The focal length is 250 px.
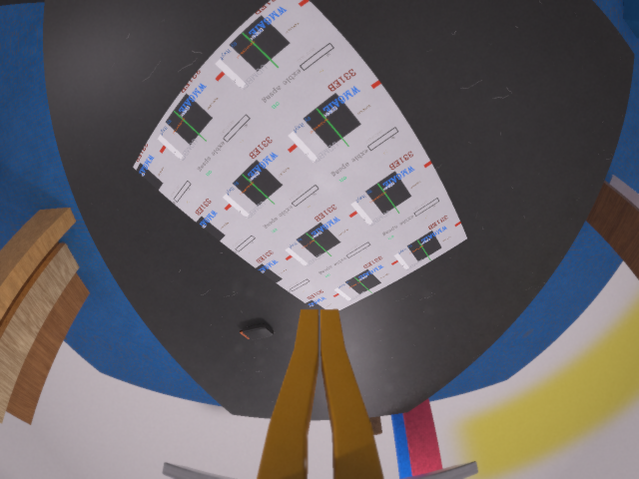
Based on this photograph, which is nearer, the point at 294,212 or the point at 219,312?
the point at 294,212

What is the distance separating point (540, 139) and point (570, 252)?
7.625 feet

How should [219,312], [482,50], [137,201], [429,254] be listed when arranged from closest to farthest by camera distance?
[482,50] → [137,201] → [429,254] → [219,312]

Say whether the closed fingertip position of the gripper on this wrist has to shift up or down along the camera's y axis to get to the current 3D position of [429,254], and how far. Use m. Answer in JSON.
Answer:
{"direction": "up", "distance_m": 0.026}

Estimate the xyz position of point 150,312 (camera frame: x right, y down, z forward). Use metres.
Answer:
(-0.281, 0.122, 0.335)

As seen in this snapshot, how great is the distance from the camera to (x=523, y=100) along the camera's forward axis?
0.151m

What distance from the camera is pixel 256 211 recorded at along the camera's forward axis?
0.225 m

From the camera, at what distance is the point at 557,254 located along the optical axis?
0.281m

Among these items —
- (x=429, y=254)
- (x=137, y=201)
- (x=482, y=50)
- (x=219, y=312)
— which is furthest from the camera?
(x=219, y=312)

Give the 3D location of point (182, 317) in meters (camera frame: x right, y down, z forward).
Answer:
(-0.216, 0.124, 0.338)

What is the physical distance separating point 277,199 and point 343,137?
80 mm

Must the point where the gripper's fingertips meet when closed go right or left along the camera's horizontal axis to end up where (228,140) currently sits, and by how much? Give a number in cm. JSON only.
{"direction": "left", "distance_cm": 7.4}

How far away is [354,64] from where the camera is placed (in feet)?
0.487

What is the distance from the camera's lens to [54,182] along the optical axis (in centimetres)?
88.8

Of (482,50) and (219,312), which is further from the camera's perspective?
(219,312)

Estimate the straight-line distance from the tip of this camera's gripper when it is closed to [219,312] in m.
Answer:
0.250

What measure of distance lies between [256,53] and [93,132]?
182mm

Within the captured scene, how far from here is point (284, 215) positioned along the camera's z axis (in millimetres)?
229

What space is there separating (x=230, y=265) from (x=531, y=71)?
0.377m

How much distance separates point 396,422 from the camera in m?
1.846

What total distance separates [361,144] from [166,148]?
16.9cm

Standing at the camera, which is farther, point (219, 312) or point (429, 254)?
point (219, 312)

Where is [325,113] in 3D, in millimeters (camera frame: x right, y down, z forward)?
(5, -96, 172)

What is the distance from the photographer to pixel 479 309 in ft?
1.148

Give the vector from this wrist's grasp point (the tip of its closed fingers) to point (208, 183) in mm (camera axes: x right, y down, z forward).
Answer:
(-100, -95, 75)

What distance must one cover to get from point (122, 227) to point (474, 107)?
0.384m

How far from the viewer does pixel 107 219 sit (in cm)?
22.1
